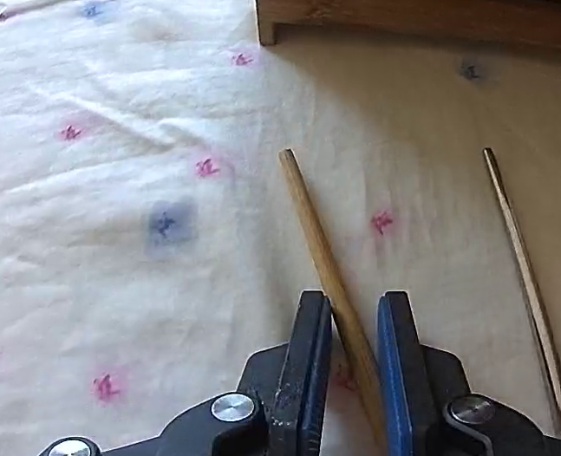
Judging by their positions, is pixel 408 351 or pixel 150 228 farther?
pixel 150 228

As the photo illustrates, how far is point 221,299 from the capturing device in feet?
0.43

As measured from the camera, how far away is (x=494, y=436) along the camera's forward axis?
71mm

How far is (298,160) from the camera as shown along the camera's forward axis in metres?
0.15

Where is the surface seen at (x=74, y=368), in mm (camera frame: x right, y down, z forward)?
(-52, 35, 123)

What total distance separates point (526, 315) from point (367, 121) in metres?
0.07

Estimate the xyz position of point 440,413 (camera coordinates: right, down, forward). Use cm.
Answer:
(2.4, 3.0, 7.9)

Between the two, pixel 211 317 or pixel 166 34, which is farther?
pixel 166 34

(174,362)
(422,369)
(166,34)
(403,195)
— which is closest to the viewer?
(422,369)

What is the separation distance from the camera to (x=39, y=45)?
0.571 feet

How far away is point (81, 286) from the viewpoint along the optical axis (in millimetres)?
133

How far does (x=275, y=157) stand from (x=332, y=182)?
1.8 cm

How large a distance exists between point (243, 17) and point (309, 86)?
40 millimetres

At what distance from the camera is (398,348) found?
0.10 metres

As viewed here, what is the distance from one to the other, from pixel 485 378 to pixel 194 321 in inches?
2.84

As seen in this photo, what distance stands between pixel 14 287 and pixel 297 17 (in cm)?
11.8

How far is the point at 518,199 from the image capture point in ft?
0.47

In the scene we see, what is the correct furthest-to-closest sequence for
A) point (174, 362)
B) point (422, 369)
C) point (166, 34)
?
point (166, 34) > point (174, 362) > point (422, 369)

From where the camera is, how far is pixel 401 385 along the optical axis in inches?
3.36

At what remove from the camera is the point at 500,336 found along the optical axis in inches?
4.93

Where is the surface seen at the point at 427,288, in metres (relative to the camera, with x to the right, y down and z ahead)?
(0.037, 0.016, 0.132)

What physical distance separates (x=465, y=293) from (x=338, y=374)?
39 millimetres

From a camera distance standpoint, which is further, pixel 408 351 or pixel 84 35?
pixel 84 35
